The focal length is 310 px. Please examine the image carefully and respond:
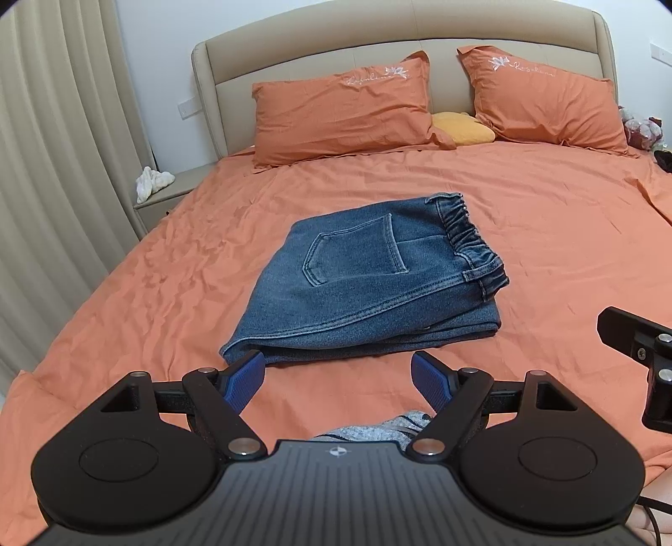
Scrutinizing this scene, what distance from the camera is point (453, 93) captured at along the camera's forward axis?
42.51 inches

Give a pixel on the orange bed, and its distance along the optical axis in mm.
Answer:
(567, 235), 479 mm

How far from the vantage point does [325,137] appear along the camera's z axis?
104.7 cm

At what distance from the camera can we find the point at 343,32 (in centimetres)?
106.1

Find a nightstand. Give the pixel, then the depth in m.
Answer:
[168, 200], 1.385 m

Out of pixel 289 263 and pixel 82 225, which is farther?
pixel 82 225

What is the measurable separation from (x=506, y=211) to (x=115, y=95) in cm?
199.7

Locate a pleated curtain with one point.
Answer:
[55,168]

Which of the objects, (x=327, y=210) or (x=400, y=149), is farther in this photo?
(x=400, y=149)

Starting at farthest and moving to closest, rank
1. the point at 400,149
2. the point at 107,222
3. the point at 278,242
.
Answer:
1. the point at 107,222
2. the point at 400,149
3. the point at 278,242

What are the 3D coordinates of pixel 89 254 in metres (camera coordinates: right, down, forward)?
(-1.163, -0.145, 1.138)

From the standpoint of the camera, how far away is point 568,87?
2.662 feet

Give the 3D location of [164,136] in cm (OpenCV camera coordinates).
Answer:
(-106.9, -90.9, 157.3)

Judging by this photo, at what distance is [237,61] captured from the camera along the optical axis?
1209mm

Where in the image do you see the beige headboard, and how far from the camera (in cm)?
[319,46], 112.0 cm

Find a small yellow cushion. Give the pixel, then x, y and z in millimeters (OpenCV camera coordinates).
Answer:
(462, 128), at (440, -559, 973)

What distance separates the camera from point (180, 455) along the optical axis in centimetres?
5.4

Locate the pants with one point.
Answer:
(361, 286)

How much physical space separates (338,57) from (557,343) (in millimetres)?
1367

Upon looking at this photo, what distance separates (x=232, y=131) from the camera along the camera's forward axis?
4.581 ft

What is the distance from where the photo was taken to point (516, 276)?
43.0cm

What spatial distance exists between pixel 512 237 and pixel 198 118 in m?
1.703

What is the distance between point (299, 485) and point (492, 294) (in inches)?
14.03
